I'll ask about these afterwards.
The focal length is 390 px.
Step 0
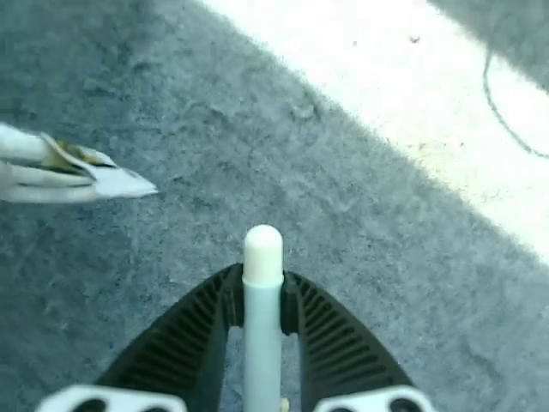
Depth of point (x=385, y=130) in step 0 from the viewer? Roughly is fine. 20 cm
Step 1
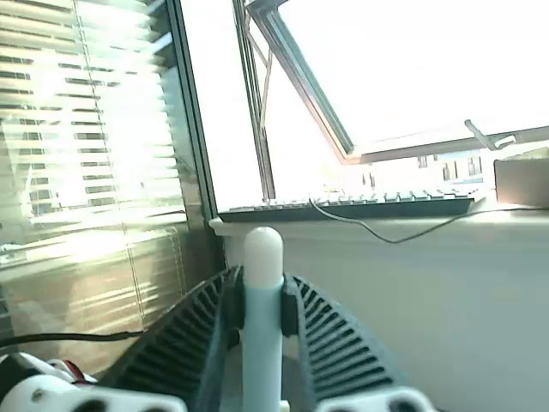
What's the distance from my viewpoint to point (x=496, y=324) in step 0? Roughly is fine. 21 cm
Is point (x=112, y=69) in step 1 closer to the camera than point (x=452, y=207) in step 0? no
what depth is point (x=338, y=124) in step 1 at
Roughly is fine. 107 cm
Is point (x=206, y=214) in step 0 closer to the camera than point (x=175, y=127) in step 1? yes
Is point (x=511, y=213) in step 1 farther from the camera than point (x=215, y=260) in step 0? yes
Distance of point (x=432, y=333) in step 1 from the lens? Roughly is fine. 52 cm
